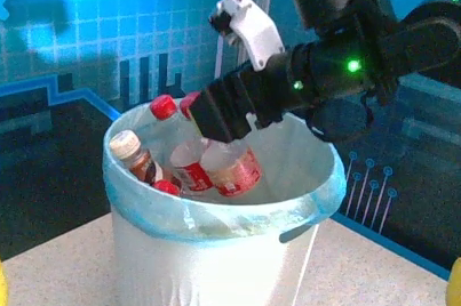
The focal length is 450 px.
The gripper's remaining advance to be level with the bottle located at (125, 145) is 35 centimeters.
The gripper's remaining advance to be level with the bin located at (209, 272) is 24 centimeters.
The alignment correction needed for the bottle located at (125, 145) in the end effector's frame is 11 centimeters left and 17 centimeters down.
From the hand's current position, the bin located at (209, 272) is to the left.
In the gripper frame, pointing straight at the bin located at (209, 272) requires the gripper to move down.
